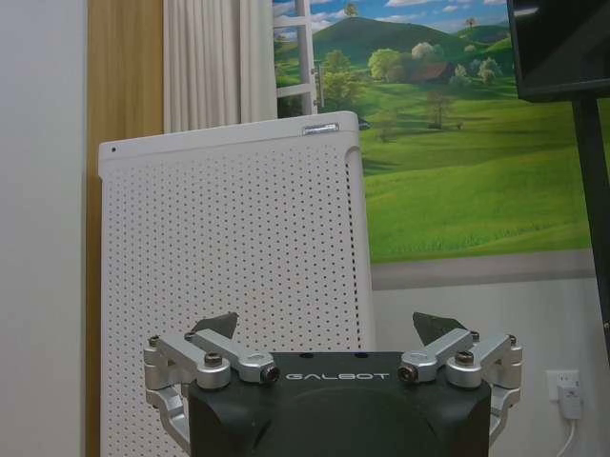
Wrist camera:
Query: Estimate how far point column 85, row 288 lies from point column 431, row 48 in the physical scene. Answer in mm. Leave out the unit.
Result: 1204
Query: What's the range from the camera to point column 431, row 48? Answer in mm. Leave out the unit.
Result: 1205
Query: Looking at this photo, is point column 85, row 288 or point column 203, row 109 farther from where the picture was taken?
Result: point column 203, row 109
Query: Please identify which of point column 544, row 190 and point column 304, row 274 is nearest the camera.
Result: point column 304, row 274
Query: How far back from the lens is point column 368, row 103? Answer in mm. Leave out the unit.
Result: 1229
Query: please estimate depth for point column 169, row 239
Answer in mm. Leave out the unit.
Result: 749
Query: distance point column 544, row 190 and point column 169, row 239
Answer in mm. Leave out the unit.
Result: 1061
